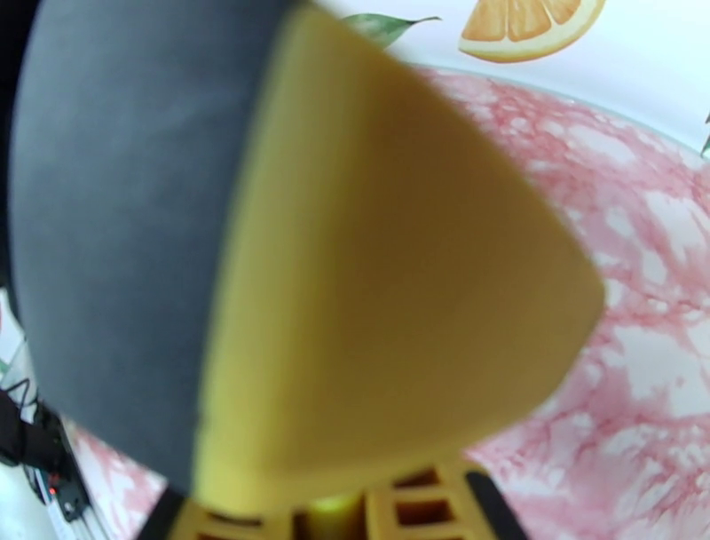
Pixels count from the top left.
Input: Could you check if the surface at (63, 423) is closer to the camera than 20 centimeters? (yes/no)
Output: no
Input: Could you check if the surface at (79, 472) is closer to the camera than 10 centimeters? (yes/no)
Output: no
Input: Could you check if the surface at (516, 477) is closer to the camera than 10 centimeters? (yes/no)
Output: no
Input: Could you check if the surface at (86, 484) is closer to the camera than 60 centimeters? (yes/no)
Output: yes
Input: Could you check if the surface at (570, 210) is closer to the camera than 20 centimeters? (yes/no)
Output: no
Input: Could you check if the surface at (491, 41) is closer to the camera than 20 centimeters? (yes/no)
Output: no
